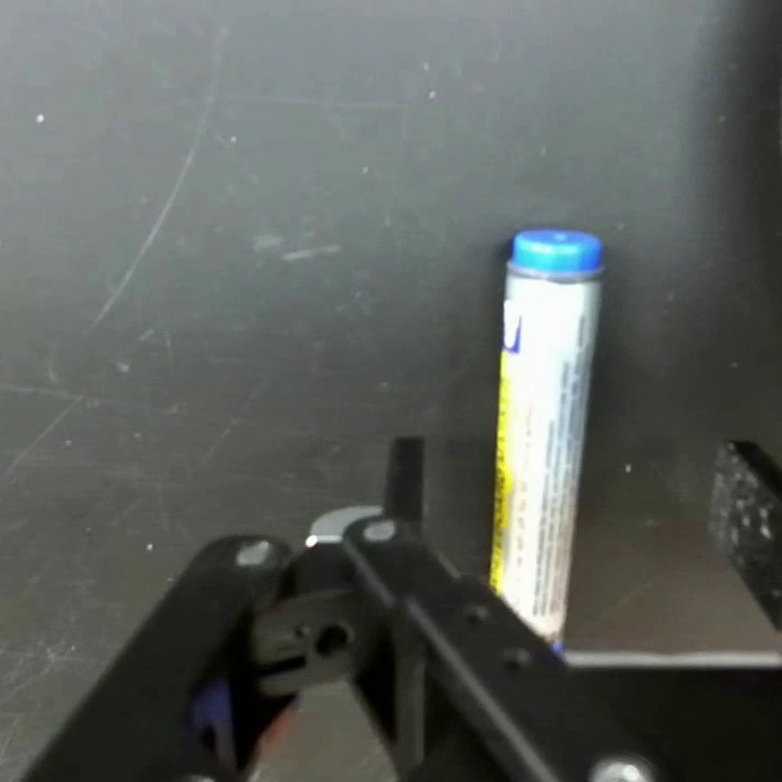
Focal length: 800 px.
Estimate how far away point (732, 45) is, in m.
0.155
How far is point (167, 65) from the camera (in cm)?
14.5
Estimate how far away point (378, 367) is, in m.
0.172
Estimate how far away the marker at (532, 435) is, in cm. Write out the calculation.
Real span ≈ 1.9 cm
Opposite edges: (498, 432), (583, 440)
Span in the image = √((583 − 498)² + (440 − 432)²) = 85 px
Depth = focal length × real span ÷ span in the image = 800 × 1.9 ÷ 85 = 17.9 cm
